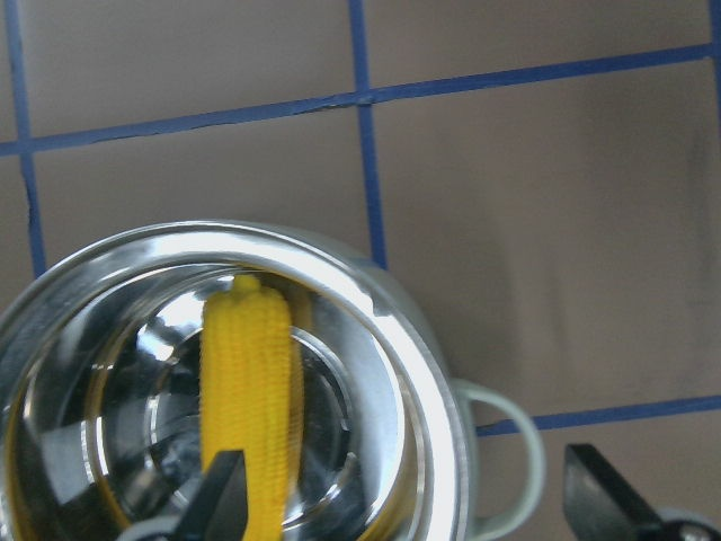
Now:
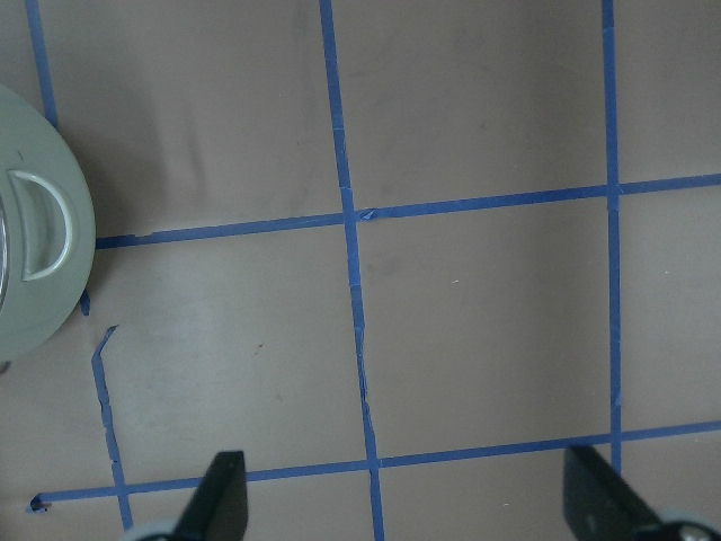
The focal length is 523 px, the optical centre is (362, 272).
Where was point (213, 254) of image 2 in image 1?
hidden
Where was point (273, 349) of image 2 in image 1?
out of view
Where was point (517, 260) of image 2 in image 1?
out of view
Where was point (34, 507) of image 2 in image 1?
out of view
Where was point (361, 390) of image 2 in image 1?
out of view
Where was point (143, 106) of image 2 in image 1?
[496, 264]
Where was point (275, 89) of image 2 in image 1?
[662, 241]
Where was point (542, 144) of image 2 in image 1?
out of view
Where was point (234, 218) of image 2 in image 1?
[605, 400]
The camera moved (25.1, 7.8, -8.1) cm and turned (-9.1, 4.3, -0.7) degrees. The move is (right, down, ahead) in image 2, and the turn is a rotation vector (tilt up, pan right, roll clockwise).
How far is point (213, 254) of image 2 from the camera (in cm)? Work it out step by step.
Same point in image 1: hidden, so can't triangulate
Estimated depth ≈ 46.5 cm
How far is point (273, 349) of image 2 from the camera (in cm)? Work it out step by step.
Same point in image 1: out of view, so can't triangulate
Estimated depth ≈ 48.2 cm
